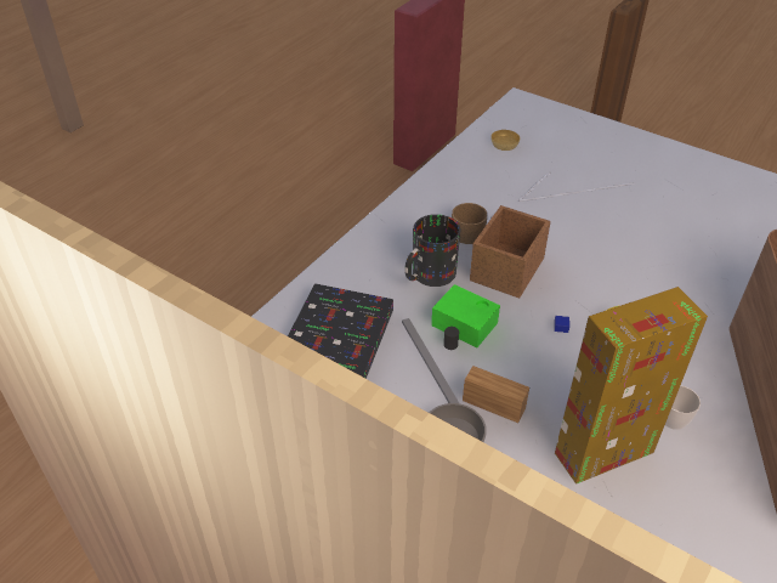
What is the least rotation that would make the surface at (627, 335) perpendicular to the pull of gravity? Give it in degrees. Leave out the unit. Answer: 1
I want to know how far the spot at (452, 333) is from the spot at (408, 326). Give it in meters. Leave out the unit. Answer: 0.07
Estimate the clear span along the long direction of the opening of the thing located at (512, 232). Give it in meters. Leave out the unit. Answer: 0.09
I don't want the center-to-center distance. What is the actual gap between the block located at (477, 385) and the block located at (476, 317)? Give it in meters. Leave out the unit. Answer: 0.07
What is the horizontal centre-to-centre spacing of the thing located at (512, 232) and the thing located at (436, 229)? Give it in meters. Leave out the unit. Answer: 0.12
